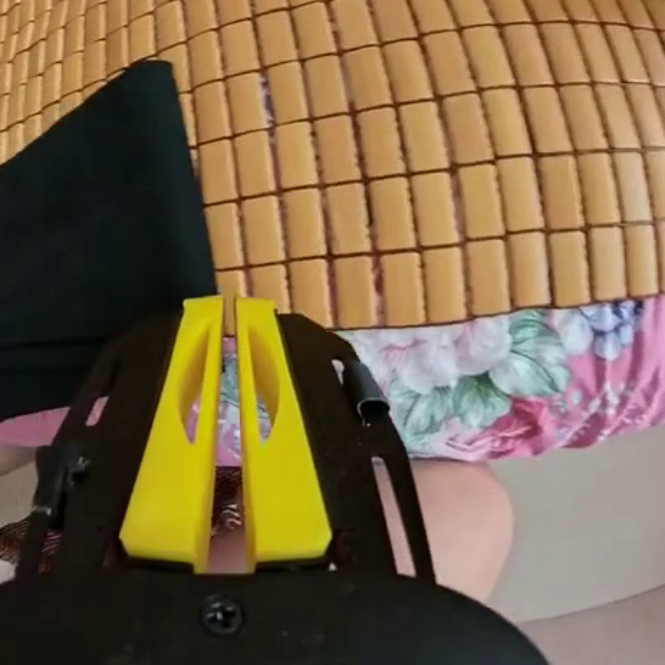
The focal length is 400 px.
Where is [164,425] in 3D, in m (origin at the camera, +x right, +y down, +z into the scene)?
(-0.033, 0.019, 0.074)

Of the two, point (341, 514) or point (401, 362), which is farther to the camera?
point (401, 362)

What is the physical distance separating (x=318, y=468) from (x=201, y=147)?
183 millimetres

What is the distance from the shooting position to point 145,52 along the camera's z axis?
191mm

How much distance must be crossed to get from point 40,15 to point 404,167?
12.33 inches

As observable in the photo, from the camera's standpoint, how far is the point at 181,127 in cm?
18.4

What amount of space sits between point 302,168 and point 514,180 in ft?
0.330

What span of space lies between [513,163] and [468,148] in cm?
2.2

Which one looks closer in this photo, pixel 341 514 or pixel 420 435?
pixel 341 514

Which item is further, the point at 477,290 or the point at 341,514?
the point at 477,290

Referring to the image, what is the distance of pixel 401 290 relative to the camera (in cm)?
18.8

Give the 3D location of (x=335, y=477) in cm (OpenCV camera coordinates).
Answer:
(0.1, 2.7, 7.3)

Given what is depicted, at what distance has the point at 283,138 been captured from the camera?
0.185m

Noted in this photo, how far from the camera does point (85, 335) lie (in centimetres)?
20.2

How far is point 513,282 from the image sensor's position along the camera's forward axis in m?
0.180

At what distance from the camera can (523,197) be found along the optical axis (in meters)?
0.173

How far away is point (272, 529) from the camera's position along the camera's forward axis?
0.208ft

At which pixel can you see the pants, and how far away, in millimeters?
[36, 264], 204 millimeters
